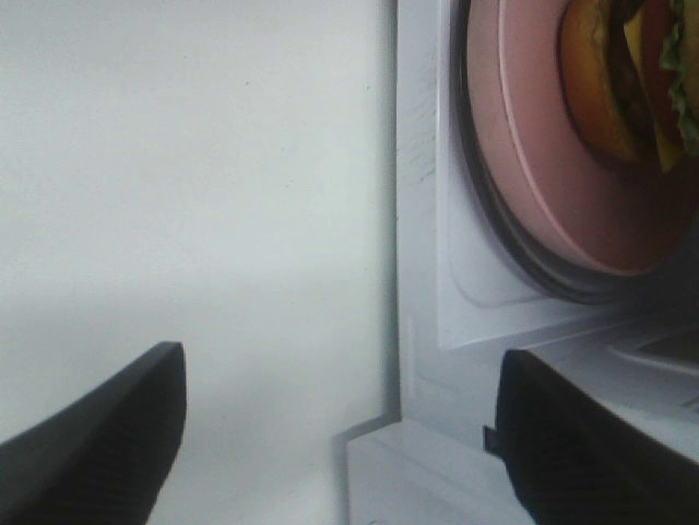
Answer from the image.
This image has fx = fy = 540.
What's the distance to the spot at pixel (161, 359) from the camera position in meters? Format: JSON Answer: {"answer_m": 0.101}
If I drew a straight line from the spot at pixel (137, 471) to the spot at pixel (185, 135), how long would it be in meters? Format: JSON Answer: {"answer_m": 0.158}
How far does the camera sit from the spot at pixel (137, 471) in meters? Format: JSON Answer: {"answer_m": 0.091}
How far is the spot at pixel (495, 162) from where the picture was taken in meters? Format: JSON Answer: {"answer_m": 0.223}
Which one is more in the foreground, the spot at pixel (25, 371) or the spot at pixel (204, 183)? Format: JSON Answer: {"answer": "spot at pixel (25, 371)"}
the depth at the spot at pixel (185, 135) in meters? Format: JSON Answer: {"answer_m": 0.223}
